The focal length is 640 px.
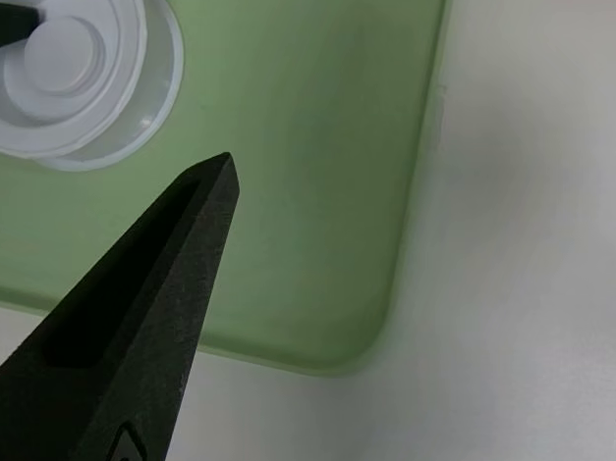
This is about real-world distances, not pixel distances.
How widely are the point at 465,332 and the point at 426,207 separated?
0.059 meters

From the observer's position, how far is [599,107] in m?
0.271

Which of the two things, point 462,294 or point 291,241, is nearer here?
point 462,294

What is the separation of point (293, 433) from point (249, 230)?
9.5 centimetres

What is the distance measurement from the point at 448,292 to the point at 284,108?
0.119 m

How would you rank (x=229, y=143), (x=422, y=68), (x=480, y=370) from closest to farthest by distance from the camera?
(x=480, y=370) < (x=422, y=68) < (x=229, y=143)

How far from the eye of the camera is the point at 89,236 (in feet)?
1.104

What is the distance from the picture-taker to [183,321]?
3.71 inches

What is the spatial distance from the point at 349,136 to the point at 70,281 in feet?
0.505

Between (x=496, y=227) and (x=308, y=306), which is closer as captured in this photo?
(x=496, y=227)

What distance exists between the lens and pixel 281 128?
313 millimetres

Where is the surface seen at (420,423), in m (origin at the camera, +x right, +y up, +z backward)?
(0.050, -0.086, -0.282)

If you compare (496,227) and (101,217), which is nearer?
(496,227)

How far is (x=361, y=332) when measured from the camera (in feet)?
0.962

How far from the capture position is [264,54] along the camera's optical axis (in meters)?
0.320

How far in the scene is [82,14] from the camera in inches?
12.91

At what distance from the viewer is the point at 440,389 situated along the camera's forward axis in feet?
0.920

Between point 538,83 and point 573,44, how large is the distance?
25 mm

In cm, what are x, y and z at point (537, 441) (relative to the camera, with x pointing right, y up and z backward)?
(9.9, -9.2, -26.6)

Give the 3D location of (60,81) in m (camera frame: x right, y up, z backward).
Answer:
(-0.115, 0.071, -0.324)

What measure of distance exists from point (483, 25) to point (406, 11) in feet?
0.126

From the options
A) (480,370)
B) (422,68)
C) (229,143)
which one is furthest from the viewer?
(229,143)

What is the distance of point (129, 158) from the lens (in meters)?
0.335
